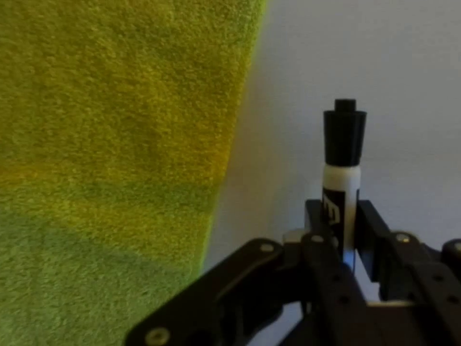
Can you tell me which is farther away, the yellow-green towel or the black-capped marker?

the yellow-green towel

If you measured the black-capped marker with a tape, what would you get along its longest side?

6 cm

